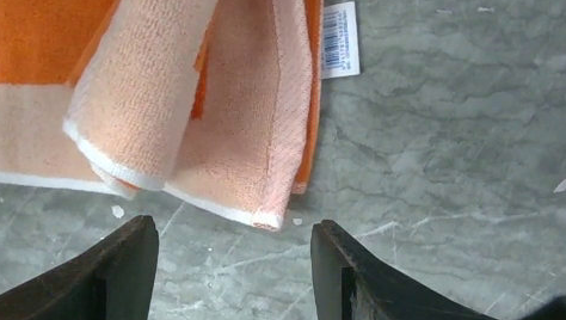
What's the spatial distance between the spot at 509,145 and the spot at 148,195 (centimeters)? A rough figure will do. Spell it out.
Eighteen centimetres.
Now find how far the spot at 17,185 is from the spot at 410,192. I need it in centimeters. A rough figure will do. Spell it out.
Twenty-two centimetres.
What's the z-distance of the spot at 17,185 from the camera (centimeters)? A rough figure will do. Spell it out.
Twenty-nine centimetres.
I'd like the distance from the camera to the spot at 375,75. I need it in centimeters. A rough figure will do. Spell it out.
Twenty-five centimetres.
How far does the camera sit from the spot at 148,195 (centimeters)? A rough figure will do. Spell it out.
Twenty-seven centimetres.
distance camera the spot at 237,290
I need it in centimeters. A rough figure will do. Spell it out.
Twenty-six centimetres.
